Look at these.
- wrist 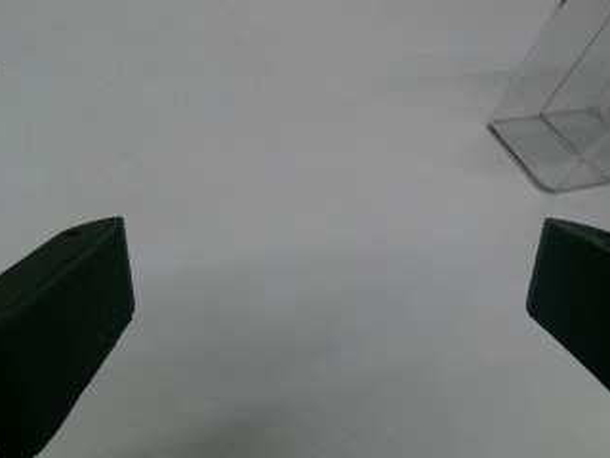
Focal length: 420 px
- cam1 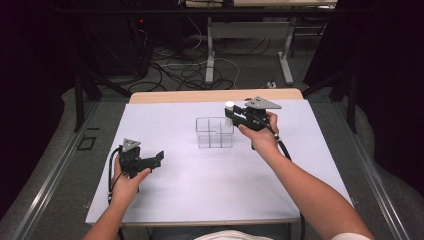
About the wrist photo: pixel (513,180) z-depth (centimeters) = 22.5
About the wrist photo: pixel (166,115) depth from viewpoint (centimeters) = 21.6
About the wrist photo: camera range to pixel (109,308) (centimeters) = 7.8
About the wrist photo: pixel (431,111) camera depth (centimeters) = 25.2
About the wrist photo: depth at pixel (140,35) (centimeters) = 25.6
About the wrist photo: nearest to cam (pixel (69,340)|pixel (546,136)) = pixel (69,340)
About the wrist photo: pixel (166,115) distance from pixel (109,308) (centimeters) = 16.1
